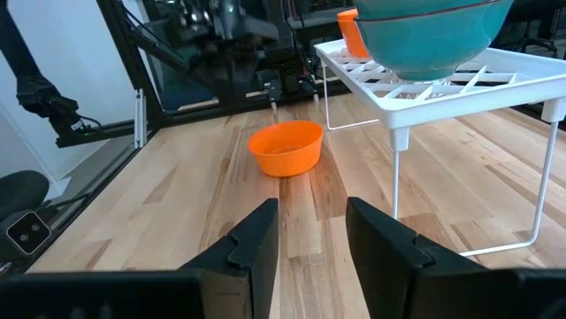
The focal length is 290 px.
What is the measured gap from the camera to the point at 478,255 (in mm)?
254

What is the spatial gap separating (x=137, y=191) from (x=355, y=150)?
1.212 feet

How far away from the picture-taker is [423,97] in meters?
0.207

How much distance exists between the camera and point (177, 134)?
702 mm

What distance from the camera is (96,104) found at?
2.796 metres

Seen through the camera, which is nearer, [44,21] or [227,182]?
[227,182]

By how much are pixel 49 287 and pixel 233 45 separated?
386 mm

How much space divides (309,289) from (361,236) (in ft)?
0.638

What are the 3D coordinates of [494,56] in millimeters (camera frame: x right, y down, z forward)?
(185, -93, 253)

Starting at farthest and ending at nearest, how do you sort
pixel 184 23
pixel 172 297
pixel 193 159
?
pixel 193 159
pixel 184 23
pixel 172 297

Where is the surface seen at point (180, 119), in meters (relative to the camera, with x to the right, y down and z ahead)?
(-0.285, -0.110, 0.763)

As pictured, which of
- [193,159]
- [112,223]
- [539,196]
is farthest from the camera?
[193,159]

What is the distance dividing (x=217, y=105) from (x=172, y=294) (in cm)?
78.9

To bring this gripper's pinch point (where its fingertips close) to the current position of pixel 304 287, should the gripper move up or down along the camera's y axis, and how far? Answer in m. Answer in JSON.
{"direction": "down", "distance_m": 0.097}

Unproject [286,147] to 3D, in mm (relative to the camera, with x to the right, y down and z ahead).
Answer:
(-1, -23, 502)

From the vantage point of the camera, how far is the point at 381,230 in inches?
2.99

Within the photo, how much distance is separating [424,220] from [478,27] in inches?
7.54

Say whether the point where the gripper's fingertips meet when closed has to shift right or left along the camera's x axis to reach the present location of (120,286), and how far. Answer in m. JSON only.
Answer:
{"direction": "left", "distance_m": 0.031}

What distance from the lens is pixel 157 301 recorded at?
0.118 feet

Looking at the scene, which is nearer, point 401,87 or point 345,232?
point 401,87

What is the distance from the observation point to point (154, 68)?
2.572 feet

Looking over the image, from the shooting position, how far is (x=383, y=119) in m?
0.188

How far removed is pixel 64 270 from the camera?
339mm

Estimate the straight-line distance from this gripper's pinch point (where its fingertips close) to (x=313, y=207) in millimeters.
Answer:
252

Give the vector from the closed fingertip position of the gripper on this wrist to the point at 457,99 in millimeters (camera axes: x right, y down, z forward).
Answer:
(96, -57, 69)

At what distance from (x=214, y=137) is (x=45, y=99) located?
0.454 meters

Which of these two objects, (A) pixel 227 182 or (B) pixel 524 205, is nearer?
(B) pixel 524 205
